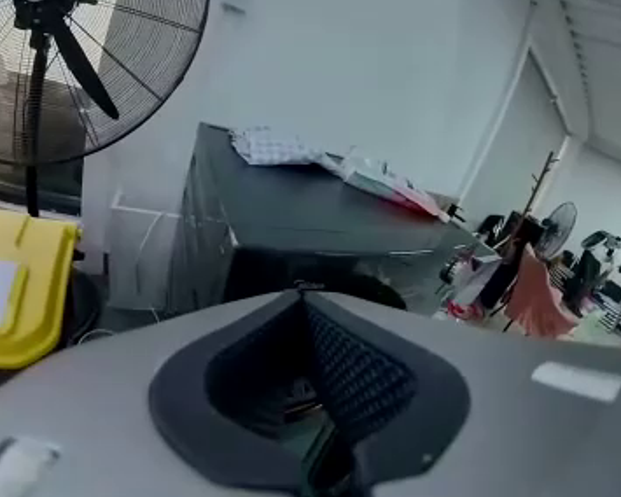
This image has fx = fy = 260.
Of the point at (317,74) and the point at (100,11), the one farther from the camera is the point at (317,74).
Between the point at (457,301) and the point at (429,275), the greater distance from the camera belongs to the point at (457,301).
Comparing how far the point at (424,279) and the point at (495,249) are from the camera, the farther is the point at (495,249).
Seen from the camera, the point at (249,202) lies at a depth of 33.6cm.
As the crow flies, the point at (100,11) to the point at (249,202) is 57.6cm.
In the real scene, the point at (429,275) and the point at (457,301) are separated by 137.9cm, point to point.
